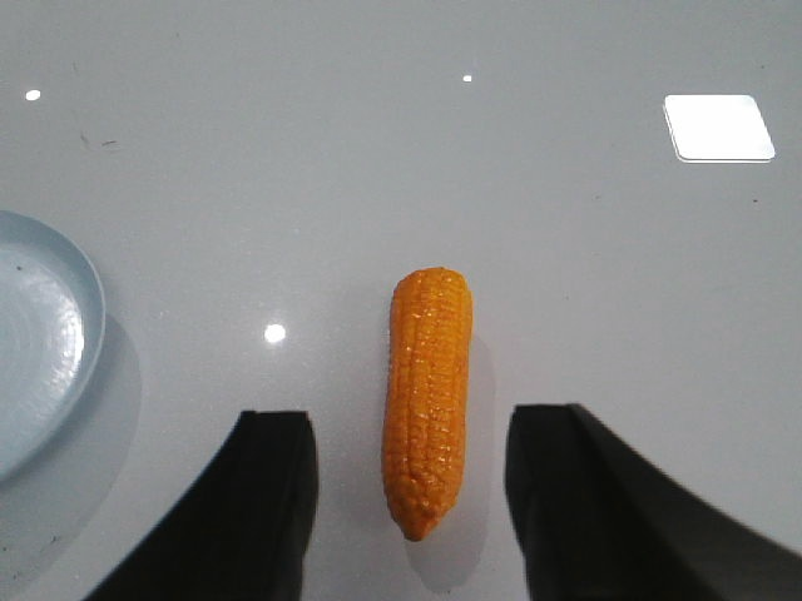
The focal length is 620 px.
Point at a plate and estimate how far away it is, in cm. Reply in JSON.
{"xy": [52, 291], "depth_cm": 38.2}
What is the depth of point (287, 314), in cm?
36.5
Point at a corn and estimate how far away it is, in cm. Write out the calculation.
Position in the image: (430, 312)
Opposite edges: (418, 540), (433, 268)
Span in pixels = √((433 − 418)² + (540 − 268)²) = 272 px
Actual span ≈ 13.5 cm
Distance from the camera = focal length × actual span ÷ span in pixels = 620 × 13.5 ÷ 272 = 30.8 cm
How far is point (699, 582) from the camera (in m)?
0.067
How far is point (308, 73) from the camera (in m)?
0.498
